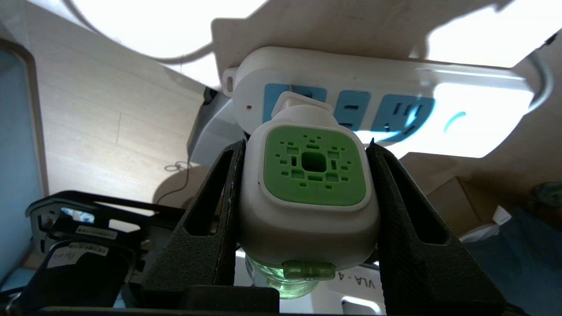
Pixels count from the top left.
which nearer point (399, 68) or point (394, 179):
point (394, 179)
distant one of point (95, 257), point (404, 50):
point (95, 257)
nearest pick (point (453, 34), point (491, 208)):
point (453, 34)
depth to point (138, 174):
143.6 cm
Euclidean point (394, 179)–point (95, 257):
36.0 cm
